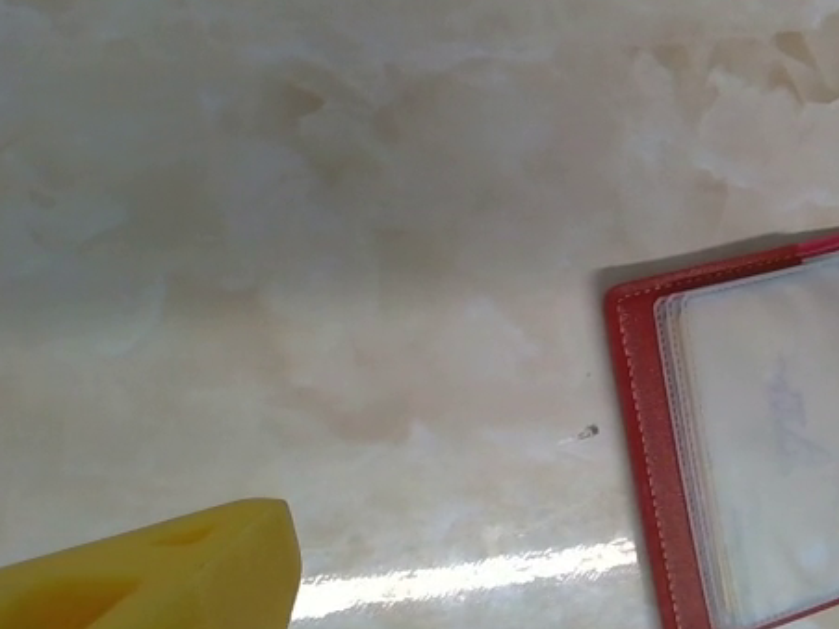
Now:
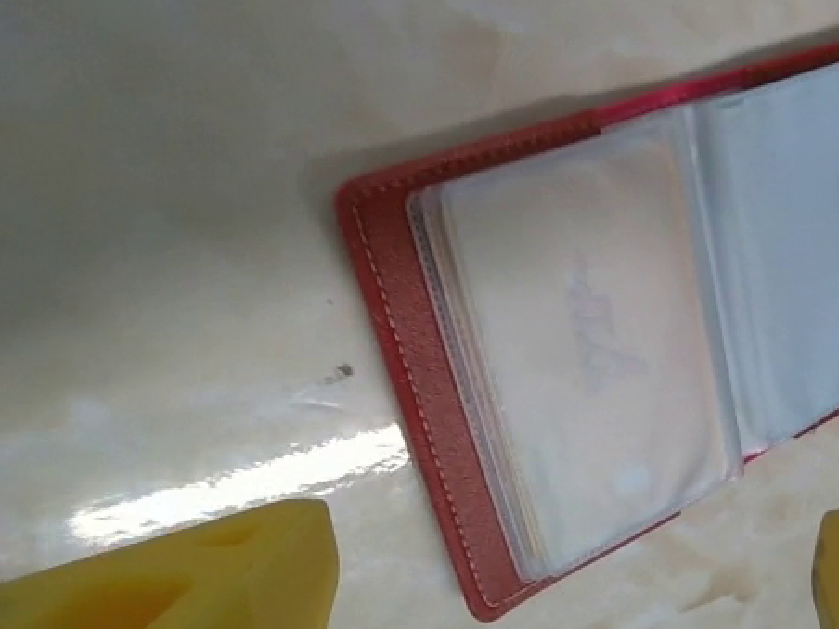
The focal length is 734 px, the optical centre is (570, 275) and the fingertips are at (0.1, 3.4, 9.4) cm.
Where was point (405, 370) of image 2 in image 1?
[640, 434]
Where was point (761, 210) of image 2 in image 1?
out of view
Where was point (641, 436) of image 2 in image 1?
[822, 517]
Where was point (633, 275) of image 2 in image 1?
[823, 378]
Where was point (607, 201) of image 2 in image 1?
[805, 317]
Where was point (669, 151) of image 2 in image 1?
out of view
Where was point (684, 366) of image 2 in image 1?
out of view
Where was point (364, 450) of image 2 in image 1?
[601, 497]
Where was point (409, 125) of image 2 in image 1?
[658, 249]
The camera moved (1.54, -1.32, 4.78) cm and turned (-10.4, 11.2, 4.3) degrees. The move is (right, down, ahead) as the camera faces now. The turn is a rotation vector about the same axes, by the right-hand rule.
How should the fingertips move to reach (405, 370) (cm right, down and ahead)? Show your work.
Match in image 1: (640, 434)
Lens distortion: small
Corrected for the turn = (640, 434) rotated by (10.4, -11.2, -4.3) degrees = (502, 298)
Shift in x = 502 - 405 = 97 px
Pixels from centre = 502 - 570 = -68 px
Depth = (focal length · move right - pixels from centre · move ahead) / shift = (734 · 1.54 - (-68) · 4.78) / 97 = (1130.36 - (-325.04)) / 97 = 1455.4 / 97 = 15.0 cm
Right of the camera = (x - centre x) · depth / focal length = (405 - 570) · 15.0 / 734 = -3.4 cm
Down from the camera = (y - centre y) · depth / focal length = (370 - 275) · 15.0 / 734 = 1.9 cm
Offset = (right, down, depth) - fingertips = (-3.4, 1.9, 15.0) - (0.1, 3.4, 9.4) = (-3.5, -1.5, 5.6) cm
If I closed now, would that point be between the fingertips? no
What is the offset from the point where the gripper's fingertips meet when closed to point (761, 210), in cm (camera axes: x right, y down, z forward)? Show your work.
Match in image 1: out of view, so can't triangulate
Depth by eye ≈ 17.8 cm
Right of the camera = (x - centre x) · depth / focal length = (761 - 570) · 17.8 / 734 = 4.6 cm
Down from the camera = (y - centre y) · depth / focal length = (210 - 275) · 17.8 / 734 = -1.6 cm
Offset = (right, down, depth) - fingertips = (4.6, -1.6, 17.8) - (0.1, 3.4, 9.4) = (4.5, -5.0, 8.4) cm
If I closed now, would that point be between the fingertips? no
